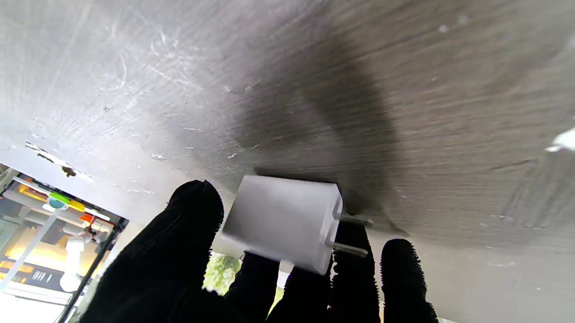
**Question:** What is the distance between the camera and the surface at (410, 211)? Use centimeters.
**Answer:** 10.5

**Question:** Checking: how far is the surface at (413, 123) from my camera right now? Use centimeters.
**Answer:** 6.3

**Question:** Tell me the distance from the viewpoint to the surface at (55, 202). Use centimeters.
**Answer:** 168.1

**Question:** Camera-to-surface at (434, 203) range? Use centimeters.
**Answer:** 9.3

